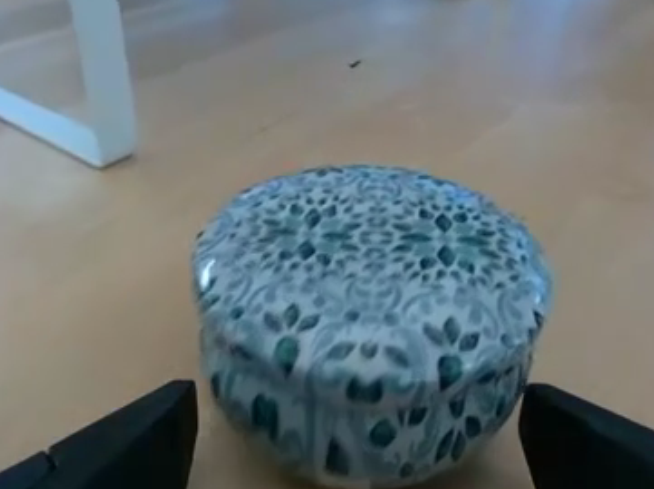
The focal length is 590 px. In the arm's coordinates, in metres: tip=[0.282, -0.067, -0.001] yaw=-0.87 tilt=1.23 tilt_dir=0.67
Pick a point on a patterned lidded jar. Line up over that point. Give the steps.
Patterned lidded jar: at (372, 321)
Where the gripper would land: (356, 407)
Offset right in the picture ~ -0.002 m
Offset up in the picture ~ -0.007 m (as if seen from straight overhead; perspective puts the point's pixel above the landing spot)
Picture right, in the arm's axes = (cos(yaw), sin(yaw)) = (cos(-0.87), sin(-0.87)) = (0.645, -0.764)
Picture up, in the arm's axes = (-sin(yaw), cos(yaw)) = (0.764, 0.645)
Move = offset right * picture right + offset up * picture up = -0.002 * (0.645, -0.764) + (-0.007) * (0.764, 0.645) = (-0.007, -0.003) m
Goal = tip + move = (0.282, -0.067) + (-0.007, -0.003) = (0.275, -0.070) m
Length of the move = sqrt((-0.007)**2 + (-0.003)**2) = 0.008 m
Lined up before moving (within 0.02 m)? 0.008 < 0.02, so yes
